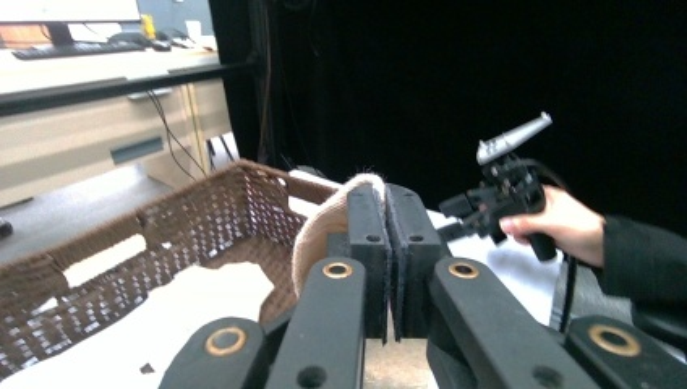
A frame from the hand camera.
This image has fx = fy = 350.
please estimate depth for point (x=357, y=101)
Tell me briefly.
Looking through the camera, point (x=357, y=101) is about 1.57 meters away.
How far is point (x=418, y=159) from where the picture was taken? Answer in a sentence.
Seen from the camera, point (x=418, y=159) lies at a depth of 1.49 meters.
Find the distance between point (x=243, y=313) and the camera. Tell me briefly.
The camera depth at point (x=243, y=313) is 0.38 meters.
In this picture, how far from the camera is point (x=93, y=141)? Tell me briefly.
Point (x=93, y=141) is at a depth of 1.37 meters.
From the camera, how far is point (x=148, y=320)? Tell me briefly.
The range from the camera to point (x=148, y=320) is 0.37 meters.
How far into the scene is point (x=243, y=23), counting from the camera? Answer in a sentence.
In this image, the depth of point (x=243, y=23) is roughly 1.46 meters.
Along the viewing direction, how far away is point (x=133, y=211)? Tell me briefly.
The distance from the camera to point (x=133, y=211) is 0.38 meters.
